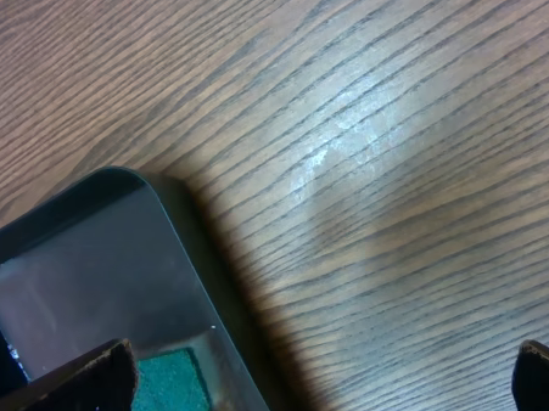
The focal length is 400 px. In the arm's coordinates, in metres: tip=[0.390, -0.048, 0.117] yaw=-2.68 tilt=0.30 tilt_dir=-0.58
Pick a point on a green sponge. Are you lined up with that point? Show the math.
Green sponge: pixel (171, 406)
Spot straight below the gripper: (358, 242)
Offset right in the image ≈ -0.101 m
Offset up in the image ≈ -0.094 m
Image right, in the arm's axes = (cos(yaw), sin(yaw)) = (cos(-2.68), sin(-2.68)) = (-0.895, -0.445)
Image up, in the arm's axes = (-sin(yaw), cos(yaw)) = (0.445, -0.895)
Move = offset right * image right + offset up * image up = -0.101 * (-0.895, -0.445) + (-0.094) * (0.445, -0.895) = (0.049, 0.129) m
New position = tip + move = (0.390, -0.048) + (0.049, 0.129) = (0.439, 0.081) m
Length of the move = sqrt(0.049^2 + 0.129^2) = 0.138 m
Lined up (within 0.02 m)? 0.138 >= 0.02, so no
